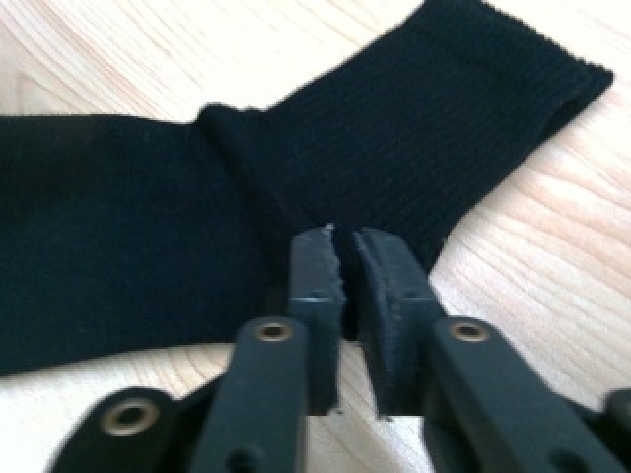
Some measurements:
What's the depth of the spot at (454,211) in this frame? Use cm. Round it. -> It's about 13 cm away.
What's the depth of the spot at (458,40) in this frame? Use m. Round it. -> Maybe 0.17 m.
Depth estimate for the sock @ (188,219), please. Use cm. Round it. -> Looks like 13 cm.
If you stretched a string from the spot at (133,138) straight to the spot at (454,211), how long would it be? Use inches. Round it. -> It's about 4 in.
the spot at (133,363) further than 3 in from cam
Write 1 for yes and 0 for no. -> 1
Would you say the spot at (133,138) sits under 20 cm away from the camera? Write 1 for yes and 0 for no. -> 1
